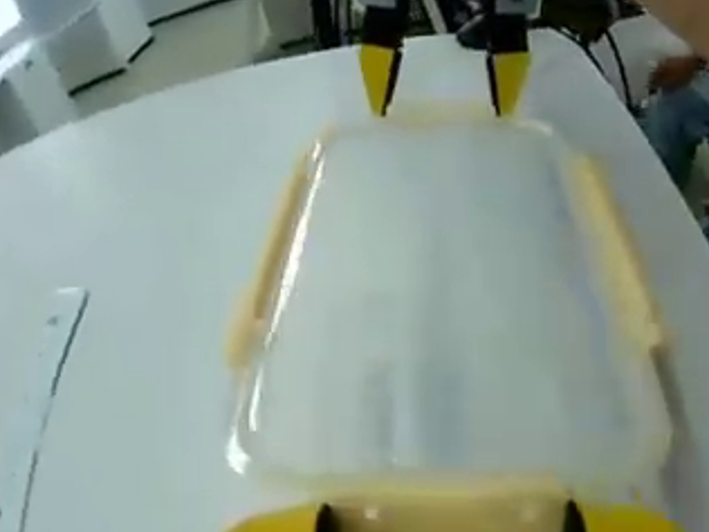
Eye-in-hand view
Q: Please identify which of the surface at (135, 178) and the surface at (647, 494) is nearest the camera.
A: The surface at (647, 494).
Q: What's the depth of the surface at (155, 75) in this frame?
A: Approximately 279.1 cm.
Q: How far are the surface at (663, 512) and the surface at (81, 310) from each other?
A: Approximately 48.3 cm.
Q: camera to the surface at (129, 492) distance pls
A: Approximately 27.4 cm.
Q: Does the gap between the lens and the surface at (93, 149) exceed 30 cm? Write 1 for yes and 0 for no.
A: 1
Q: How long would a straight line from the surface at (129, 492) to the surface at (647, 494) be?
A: Approximately 32.4 cm.
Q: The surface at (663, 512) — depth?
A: Approximately 18.7 cm.
